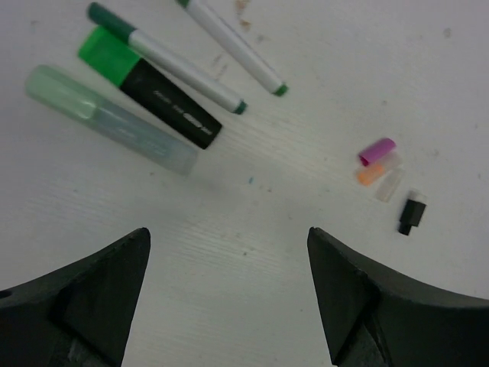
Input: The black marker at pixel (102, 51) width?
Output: 1.0 inches
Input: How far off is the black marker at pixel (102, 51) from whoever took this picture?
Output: 7.5 inches
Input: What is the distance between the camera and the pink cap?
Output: 10.1 inches
